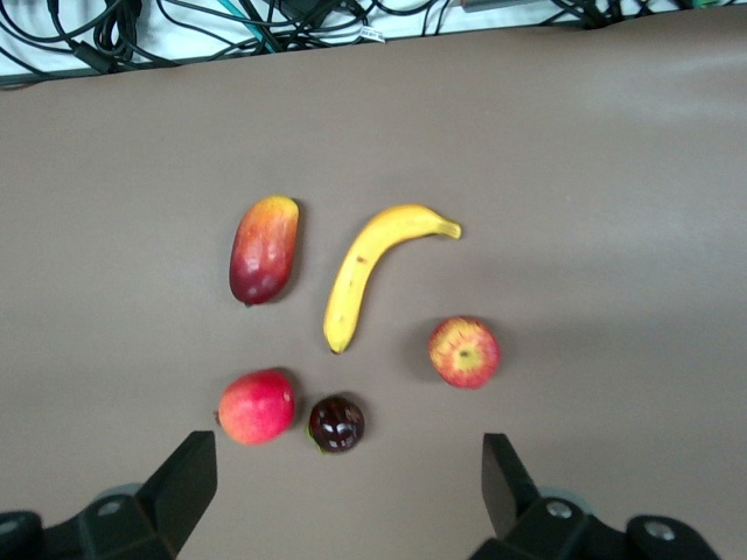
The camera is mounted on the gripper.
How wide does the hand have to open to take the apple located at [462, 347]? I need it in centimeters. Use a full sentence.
To grasp the apple located at [462, 347], the gripper must open about 7.2 centimetres.
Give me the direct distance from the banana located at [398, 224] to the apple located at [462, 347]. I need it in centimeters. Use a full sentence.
Taking depth into account, the banana located at [398, 224] and the apple located at [462, 347] are 14.2 centimetres apart.
